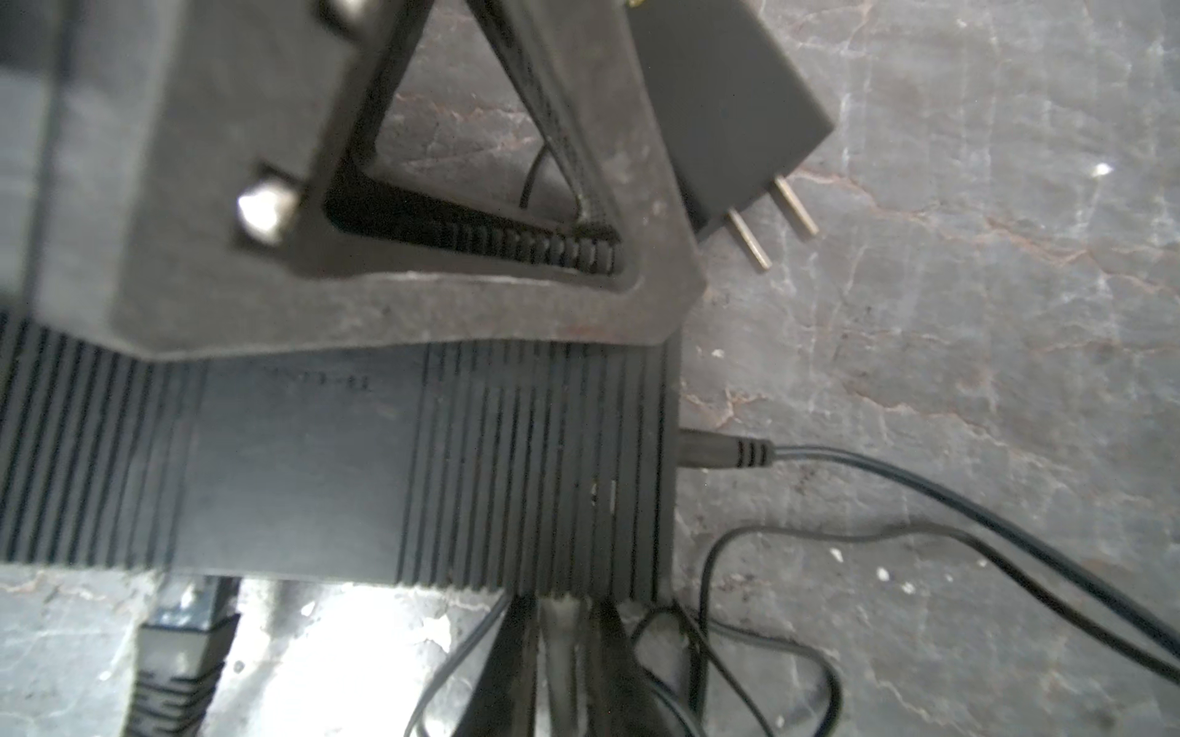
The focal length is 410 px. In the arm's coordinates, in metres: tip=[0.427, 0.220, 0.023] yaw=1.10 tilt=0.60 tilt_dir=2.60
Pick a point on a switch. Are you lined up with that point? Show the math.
Switch: at (383, 459)
Spot straight below the gripper: (560, 605)
Offset right in the picture ≈ -0.033 m
Offset up in the picture ≈ 0.032 m
Picture right, in the arm's axes = (cos(yaw), sin(yaw)) = (cos(1.10), sin(1.10)) = (0.454, 0.891)
Picture up, in the arm's axes = (-sin(yaw), cos(yaw)) = (-0.891, 0.454)
Move = offset right * picture right + offset up * picture up = -0.033 * (0.454, 0.891) + 0.032 * (-0.891, 0.454) = (-0.043, -0.015) m
Target = tip + move = (0.427, 0.220) + (-0.043, -0.015) = (0.384, 0.205) m
Distance to move = sqrt((-0.043)^2 + (-0.015)^2) = 0.046 m
Lined up (within 0.02 m)? 0.046 >= 0.02, so no
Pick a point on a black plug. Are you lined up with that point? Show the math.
Black plug: at (179, 651)
Spot straight below the gripper: (560, 605)
Offset right in the picture ≈ -0.068 m
Offset up in the picture ≈ 0.001 m
Picture right, in the arm's axes = (cos(yaw), sin(yaw)) = (cos(1.10), sin(1.10)) = (0.454, 0.891)
Picture up, in the arm's axes = (-sin(yaw), cos(yaw)) = (-0.891, 0.454)
Move = offset right * picture right + offset up * picture up = -0.068 * (0.454, 0.891) + 0.001 * (-0.891, 0.454) = (-0.032, -0.060) m
Target = tip + move = (0.427, 0.220) + (-0.032, -0.060) = (0.395, 0.160) m
Distance to move = sqrt((-0.032)^2 + (-0.060)^2) = 0.068 m
Lined up (within 0.02 m)? 0.068 >= 0.02, so no
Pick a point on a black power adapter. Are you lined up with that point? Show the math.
Black power adapter: at (735, 128)
Spot straight below the gripper: (560, 605)
Offset right in the picture ≈ 0.038 m
Offset up in the picture ≈ 0.099 m
Picture right, in the arm's axes = (cos(yaw), sin(yaw)) = (cos(1.10), sin(1.10)) = (0.454, 0.891)
Picture up, in the arm's axes = (-sin(yaw), cos(yaw)) = (-0.891, 0.454)
Move = offset right * picture right + offset up * picture up = 0.038 * (0.454, 0.891) + 0.099 * (-0.891, 0.454) = (-0.071, 0.079) m
Target = tip + move = (0.427, 0.220) + (-0.071, 0.079) = (0.356, 0.299) m
Distance to move = sqrt((-0.071)^2 + 0.079^2) = 0.106 m
Lined up (within 0.02 m)? 0.106 >= 0.02, so no
